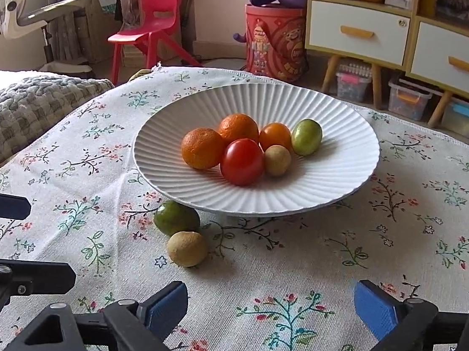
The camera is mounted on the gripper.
> Find the white ribbed plate located at 340,124 in the image. Is the red chair located at 146,19 to the right or left of it?
left
> Across the image, toward the tan fruit located at 187,248, which way does the white ribbed plate located at 340,124 need to go? Left or right?
left
> To get the red chair located at 146,19 over to the green fruit located at 176,217, would it have to move closer to the camera or farther from the camera?
closer
> I need the red tomato located at 242,162 at the red chair located at 146,19. Do I move it left or right in the picture?
left
> Camera directions only: what left/right, up/down and forward/back move takes the green fruit located at 176,217 to the red tomato located at 242,162? Report lengths in millimeters.
right: 43 mm / up: 42 mm / forward: 28 mm
